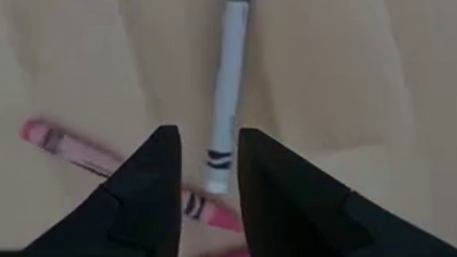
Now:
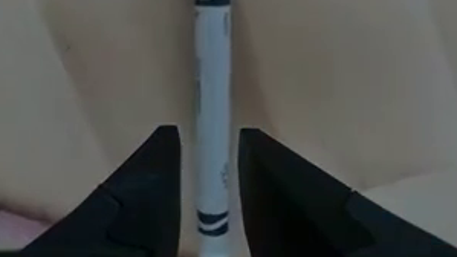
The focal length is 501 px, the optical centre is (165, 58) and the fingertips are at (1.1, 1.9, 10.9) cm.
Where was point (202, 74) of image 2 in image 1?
[223, 48]
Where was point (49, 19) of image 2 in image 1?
[122, 3]
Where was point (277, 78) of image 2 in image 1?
[277, 59]
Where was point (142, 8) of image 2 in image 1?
[188, 1]
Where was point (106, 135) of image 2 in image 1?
[150, 89]
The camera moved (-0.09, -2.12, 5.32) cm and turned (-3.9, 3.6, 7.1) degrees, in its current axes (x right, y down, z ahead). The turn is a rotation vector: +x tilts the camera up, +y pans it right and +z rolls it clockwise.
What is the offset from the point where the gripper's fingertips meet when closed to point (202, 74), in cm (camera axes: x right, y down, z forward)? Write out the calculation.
In image 1: (223, 48)
Lens distortion: small
With the camera's turn undone = (223, 48) rotated by (3.9, -3.6, -7.1) degrees = (188, 9)
Disparity in y = 9 - 74 = -65 px
Pixels from centre = 9 - 58 = -49 px
Depth = (focal length * move down - pixels from centre * move ahead) / disparity = (501 * (-2.12) - (-49) * 5.32) / (-65) = (-1062.12 - (-260.68)) / (-65) = -801.44 / (-65) = 12.3 cm
Right of the camera = (x - centre x) * depth / focal length = (202 - 165) * 12.3 / 501 = 0.9 cm
Down from the camera = (y - centre y) * depth / focal length = (74 - 58) * 12.3 / 501 = 0.4 cm
From the fingertips = (right, down, depth) - fingertips = (0.9, 0.4, 12.3) - (1.1, 1.9, 10.9) = (-0.2, -1.5, 1.4) cm
Between the fingers? no
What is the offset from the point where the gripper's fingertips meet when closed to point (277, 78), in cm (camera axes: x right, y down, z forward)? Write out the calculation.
In image 1: (277, 59)
Lens distortion: small
With the camera's turn undone = (277, 59) rotated by (3.9, -3.6, -7.1) degrees = (242, 13)
Disparity in y = 13 - 78 = -65 px
Pixels from centre = 13 - 58 = -45 px
Depth = (focal length * move down - pixels from centre * move ahead) / disparity = (501 * (-2.12) - (-45) * 5.32) / (-65) = (-1062.12 - (-239.4)) / (-65) = -822.72 / (-65) = 12.7 cm
Right of the camera = (x - centre x) * depth / focal length = (277 - 165) * 12.7 / 501 = 2.8 cm
Down from the camera = (y - centre y) * depth / focal length = (78 - 58) * 12.7 / 501 = 0.5 cm
From the fingertips = (right, down, depth) - fingertips = (2.8, 0.5, 12.7) - (1.1, 1.9, 10.9) = (1.7, -1.4, 1.8) cm
Between the fingers? no
